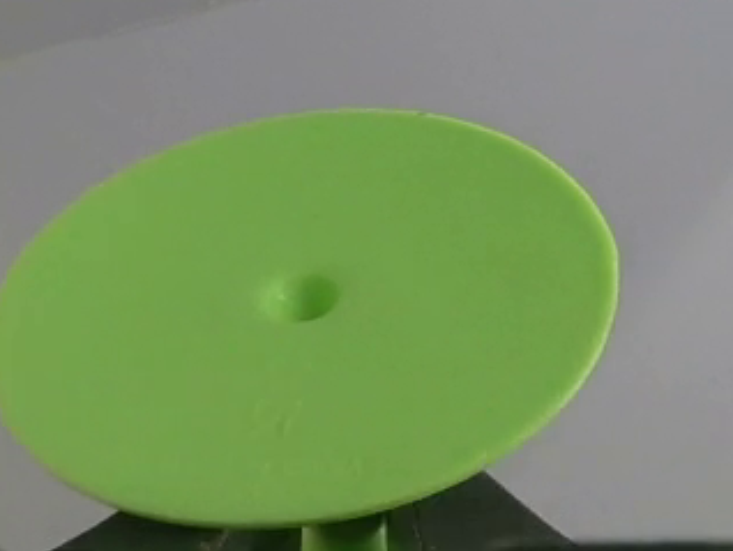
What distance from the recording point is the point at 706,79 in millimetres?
759

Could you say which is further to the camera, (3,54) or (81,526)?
(3,54)

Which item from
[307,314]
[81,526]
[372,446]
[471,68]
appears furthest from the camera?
[471,68]

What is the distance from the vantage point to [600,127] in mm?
761

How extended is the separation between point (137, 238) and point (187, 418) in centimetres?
3.2

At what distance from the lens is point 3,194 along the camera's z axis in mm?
810

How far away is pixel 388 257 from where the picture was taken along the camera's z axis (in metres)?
0.109

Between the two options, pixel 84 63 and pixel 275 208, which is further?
pixel 84 63

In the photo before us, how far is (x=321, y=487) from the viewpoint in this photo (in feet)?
0.283

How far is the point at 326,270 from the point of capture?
10.9cm

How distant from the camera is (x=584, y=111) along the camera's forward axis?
0.767 m

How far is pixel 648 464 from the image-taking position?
68.7 centimetres

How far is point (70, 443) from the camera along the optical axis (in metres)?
0.094

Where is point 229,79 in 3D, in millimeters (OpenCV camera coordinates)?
(-124, -178, 821)

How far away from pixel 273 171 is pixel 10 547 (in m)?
0.695

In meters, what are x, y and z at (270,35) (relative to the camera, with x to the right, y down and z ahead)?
(-0.087, -0.219, 0.827)

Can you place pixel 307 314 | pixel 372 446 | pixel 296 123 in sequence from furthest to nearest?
pixel 296 123 > pixel 307 314 > pixel 372 446

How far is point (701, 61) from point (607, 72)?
0.080 metres

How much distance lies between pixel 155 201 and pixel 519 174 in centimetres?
4.9

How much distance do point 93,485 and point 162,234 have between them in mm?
38

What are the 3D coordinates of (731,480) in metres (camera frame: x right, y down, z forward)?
(0.276, 0.155, 0.675)

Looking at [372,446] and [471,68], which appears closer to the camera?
[372,446]
